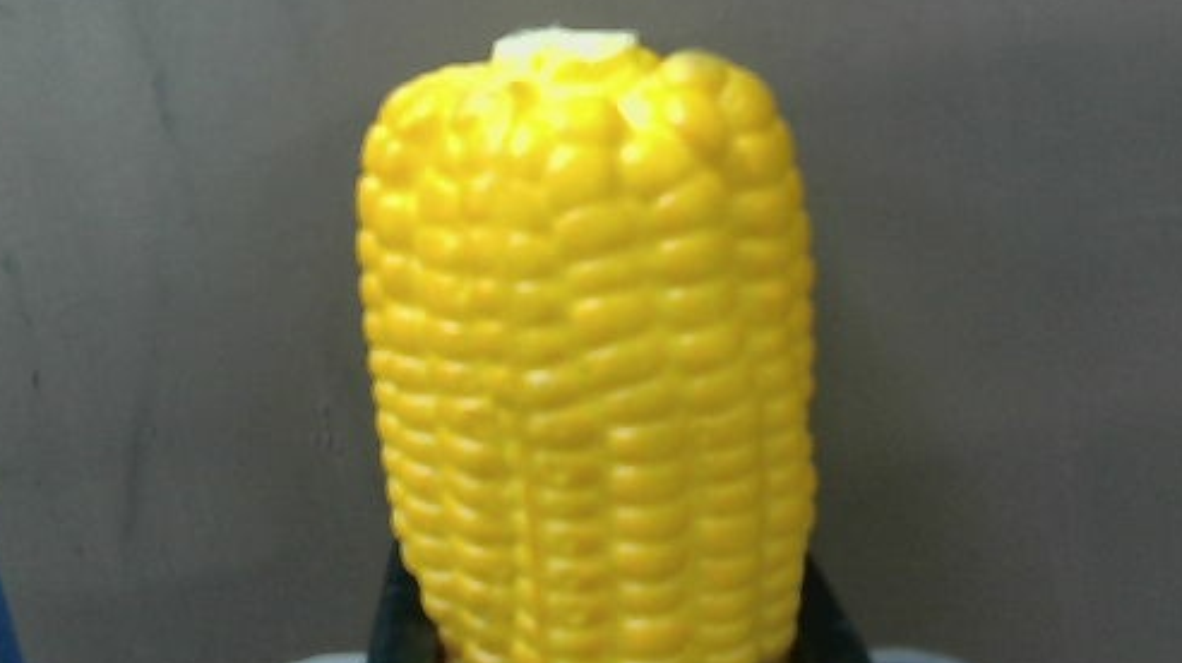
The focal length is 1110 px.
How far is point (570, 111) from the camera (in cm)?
11.0
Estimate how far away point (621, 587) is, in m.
0.116
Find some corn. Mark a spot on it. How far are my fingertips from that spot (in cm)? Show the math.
Where the fingertips would meet: pixel (594, 600), depth ≈ 16.0 cm
Corn: pixel (584, 239), depth ≈ 10.8 cm
Ahead = object depth - fingertip depth = 10.8 - 16.0 = -5.2 cm
Right of the fingertips ≈ -0.5 cm
Down from the fingertips ≈ -5.4 cm
Distance = √(ahead² + right² + down²) = √((-5.2)² + (-0.5)² + (-5.4)²) = 7.5 cm
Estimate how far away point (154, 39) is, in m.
0.156
